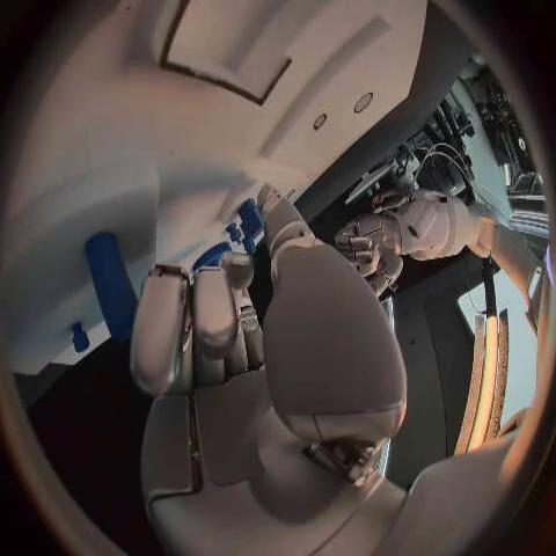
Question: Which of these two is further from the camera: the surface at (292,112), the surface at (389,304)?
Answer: the surface at (389,304)

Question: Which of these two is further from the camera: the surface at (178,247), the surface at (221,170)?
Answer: the surface at (178,247)

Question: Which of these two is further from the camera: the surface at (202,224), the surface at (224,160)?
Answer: the surface at (202,224)

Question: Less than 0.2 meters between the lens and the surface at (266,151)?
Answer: yep

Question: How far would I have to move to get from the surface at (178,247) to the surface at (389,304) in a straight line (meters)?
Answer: approximately 3.053 meters

